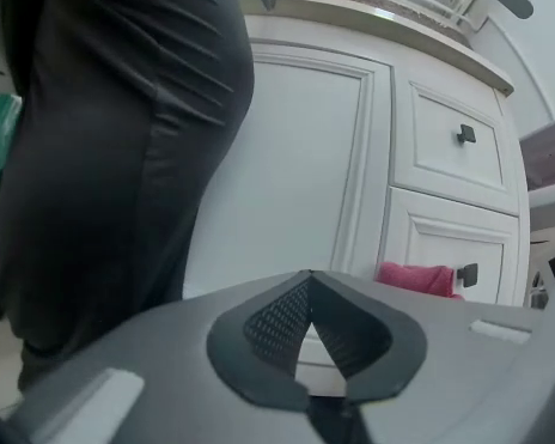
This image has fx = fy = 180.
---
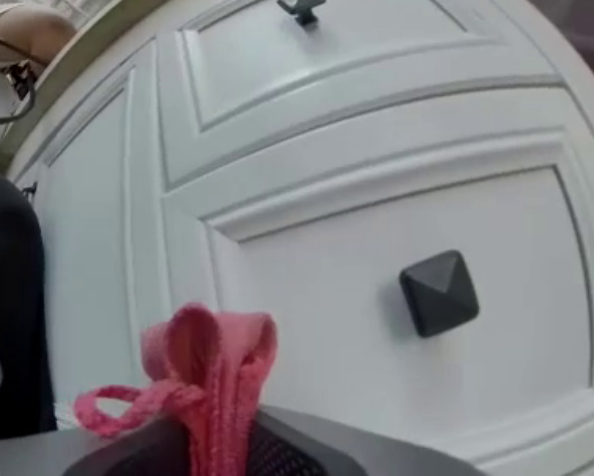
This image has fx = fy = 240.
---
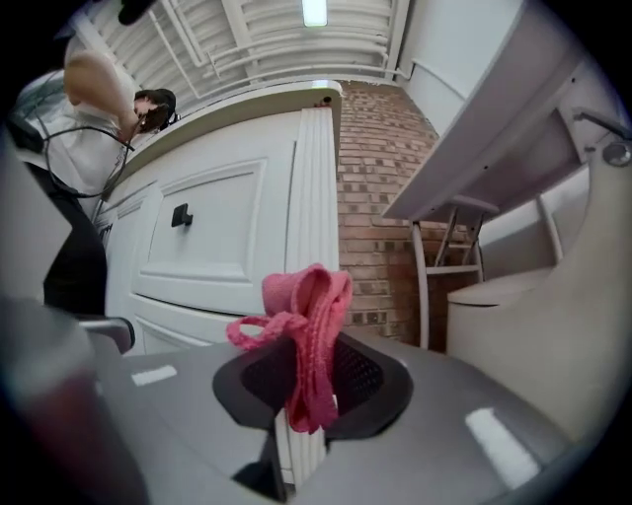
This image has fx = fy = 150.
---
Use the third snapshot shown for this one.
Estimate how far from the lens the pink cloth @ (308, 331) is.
Roughly 0.08 meters.
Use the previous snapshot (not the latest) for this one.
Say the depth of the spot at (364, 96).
Roughly 0.14 meters.
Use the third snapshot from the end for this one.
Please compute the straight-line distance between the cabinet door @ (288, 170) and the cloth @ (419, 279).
Roughly 0.18 meters.
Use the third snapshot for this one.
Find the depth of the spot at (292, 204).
Roughly 0.15 meters.
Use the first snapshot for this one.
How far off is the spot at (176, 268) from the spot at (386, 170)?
Roughly 0.28 meters.
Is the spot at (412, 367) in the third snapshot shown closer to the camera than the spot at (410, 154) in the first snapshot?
Yes.
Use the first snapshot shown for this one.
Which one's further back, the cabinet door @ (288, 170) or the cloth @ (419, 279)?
The cabinet door.
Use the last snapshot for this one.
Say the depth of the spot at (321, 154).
Roughly 0.17 meters.
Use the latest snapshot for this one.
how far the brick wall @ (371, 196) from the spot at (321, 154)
Roughly 0.61 meters.
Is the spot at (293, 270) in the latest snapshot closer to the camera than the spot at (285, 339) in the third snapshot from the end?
No.
